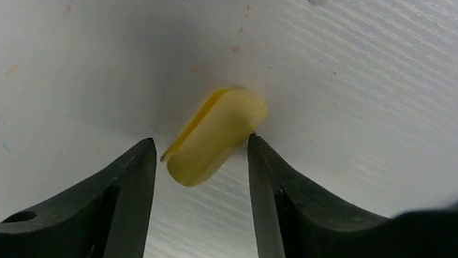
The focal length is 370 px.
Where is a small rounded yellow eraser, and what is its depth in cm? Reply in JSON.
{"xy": [217, 135], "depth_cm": 14.1}
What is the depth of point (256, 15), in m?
0.130
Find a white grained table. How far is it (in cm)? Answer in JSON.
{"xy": [400, 57], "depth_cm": 12.8}
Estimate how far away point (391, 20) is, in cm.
12.4
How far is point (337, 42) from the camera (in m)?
0.129
